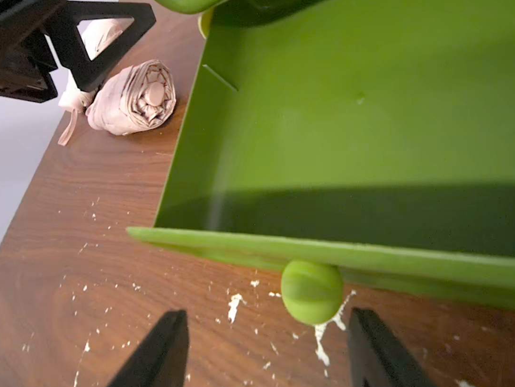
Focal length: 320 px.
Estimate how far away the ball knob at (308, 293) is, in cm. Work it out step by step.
True span ≈ 2.2 cm
Opposite edges: (280, 289), (343, 298)
Apparent span = √((343 − 280)² + (298 − 289)²) = 64 px
Distance = focal length × true span / apparent span = 320 × 2.2 / 64 = 11.0 cm
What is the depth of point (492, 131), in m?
0.12
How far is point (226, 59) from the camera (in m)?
0.22
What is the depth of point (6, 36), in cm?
14.9
